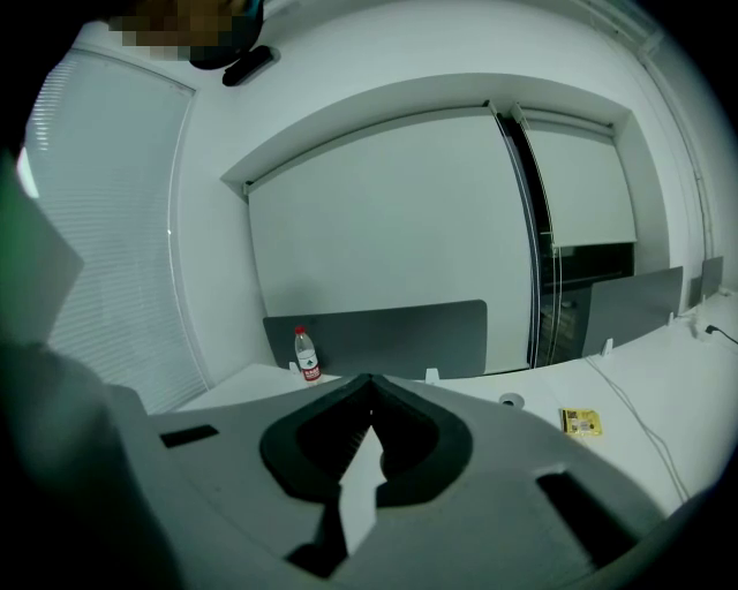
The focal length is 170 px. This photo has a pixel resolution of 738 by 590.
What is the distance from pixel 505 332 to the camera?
560 mm

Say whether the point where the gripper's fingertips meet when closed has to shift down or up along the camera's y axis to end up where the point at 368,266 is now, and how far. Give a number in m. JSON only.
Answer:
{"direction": "up", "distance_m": 0.149}

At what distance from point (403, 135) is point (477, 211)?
0.416 metres

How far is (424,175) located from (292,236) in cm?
62.1

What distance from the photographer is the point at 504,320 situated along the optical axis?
55.6 centimetres

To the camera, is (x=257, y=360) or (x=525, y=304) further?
(x=257, y=360)

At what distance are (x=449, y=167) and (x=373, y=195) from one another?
0.994 ft

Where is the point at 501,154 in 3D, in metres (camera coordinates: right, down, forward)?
(0.482, -0.507, 0.452)

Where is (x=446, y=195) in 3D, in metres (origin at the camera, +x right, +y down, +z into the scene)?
(0.269, -0.343, 0.543)

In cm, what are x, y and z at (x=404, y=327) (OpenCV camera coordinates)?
(9.3, 10.3, 47.7)

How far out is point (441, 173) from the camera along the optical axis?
0.533m

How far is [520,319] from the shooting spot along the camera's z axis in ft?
1.760

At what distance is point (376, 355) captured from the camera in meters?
0.522

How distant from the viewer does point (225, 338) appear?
667mm

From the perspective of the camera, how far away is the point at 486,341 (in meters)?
0.414

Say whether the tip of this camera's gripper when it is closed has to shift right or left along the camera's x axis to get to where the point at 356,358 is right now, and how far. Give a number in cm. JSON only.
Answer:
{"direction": "left", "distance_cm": 4.0}

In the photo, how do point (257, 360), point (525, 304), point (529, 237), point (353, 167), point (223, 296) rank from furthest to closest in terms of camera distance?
point (257, 360), point (223, 296), point (353, 167), point (525, 304), point (529, 237)

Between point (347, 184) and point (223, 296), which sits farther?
point (223, 296)

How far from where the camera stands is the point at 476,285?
0.568m

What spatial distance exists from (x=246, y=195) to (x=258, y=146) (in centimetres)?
36.4

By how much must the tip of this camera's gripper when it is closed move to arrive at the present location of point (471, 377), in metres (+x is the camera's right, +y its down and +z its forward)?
(0.308, 0.206, 0.343)

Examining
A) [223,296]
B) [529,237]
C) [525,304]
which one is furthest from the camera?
[223,296]

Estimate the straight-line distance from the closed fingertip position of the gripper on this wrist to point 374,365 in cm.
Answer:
46.6

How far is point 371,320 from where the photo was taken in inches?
19.75

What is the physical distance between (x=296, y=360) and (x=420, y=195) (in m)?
0.784

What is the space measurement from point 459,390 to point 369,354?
289mm
